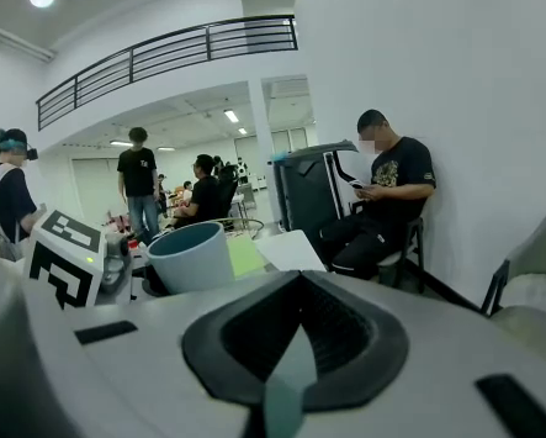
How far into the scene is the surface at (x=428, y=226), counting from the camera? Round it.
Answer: Approx. 97 centimetres.
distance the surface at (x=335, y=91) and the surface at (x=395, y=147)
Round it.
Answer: Approx. 126 centimetres.
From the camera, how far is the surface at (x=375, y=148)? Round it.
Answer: Approx. 95 centimetres.
